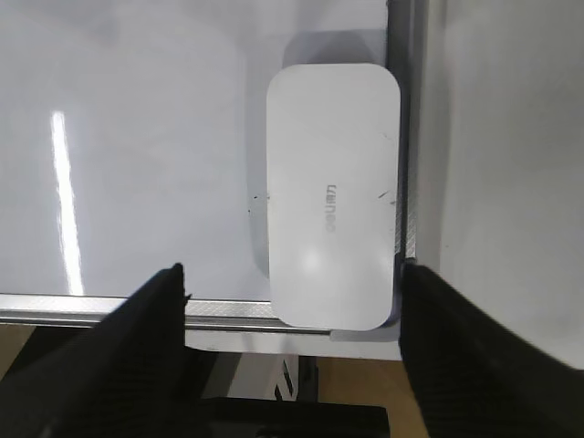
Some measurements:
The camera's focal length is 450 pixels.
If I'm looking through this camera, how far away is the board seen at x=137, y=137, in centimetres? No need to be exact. 25 cm
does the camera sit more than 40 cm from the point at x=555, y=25 nope
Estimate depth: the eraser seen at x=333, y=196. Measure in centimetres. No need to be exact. 21 cm
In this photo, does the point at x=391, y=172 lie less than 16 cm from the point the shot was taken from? nope
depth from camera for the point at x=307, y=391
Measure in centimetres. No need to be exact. 94 cm
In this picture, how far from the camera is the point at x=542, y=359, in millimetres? 76 mm
